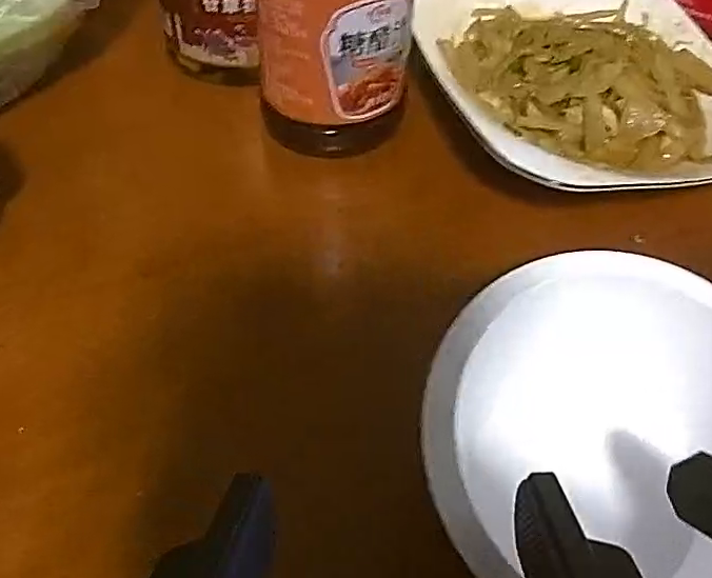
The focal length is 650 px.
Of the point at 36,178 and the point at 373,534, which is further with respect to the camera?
the point at 36,178

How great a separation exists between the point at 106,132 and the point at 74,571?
19.1 centimetres

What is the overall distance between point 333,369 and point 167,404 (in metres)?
0.055

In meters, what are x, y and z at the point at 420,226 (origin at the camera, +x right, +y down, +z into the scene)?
(0.024, -0.024, 0.244)

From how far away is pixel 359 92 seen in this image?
0.235m

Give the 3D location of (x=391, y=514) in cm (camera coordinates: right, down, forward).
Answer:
(1.0, 6.6, 18.2)

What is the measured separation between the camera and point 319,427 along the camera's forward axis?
7.77 inches

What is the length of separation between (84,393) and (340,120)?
13.7 cm

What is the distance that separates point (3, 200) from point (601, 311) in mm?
241

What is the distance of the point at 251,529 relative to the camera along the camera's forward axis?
101mm

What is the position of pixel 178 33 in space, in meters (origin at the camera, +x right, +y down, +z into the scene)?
(-0.084, -0.120, 0.278)

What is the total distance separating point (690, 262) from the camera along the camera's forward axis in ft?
0.784

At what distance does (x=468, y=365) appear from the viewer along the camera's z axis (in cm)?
15.0

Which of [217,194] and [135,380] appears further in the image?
[217,194]

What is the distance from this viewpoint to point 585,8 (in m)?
0.312

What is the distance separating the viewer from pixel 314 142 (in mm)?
257

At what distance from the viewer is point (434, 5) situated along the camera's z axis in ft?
0.946

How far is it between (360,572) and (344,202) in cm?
13.9

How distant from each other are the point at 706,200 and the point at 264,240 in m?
0.194

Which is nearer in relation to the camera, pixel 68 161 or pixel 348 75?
pixel 348 75

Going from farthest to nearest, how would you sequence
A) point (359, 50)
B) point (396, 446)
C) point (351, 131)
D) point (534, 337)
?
1. point (351, 131)
2. point (359, 50)
3. point (396, 446)
4. point (534, 337)

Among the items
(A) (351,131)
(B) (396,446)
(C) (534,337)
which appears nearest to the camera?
(C) (534,337)

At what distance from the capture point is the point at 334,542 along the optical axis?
6.94 inches
